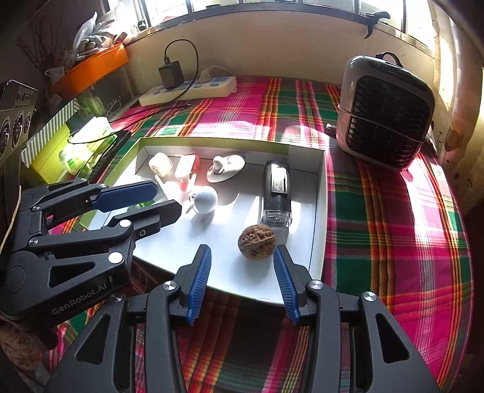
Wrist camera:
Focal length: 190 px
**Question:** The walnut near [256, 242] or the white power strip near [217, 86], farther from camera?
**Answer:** the white power strip

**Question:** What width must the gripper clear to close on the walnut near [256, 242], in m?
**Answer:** 0.029 metres

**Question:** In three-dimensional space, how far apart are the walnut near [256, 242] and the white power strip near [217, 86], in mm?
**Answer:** 339 millimetres

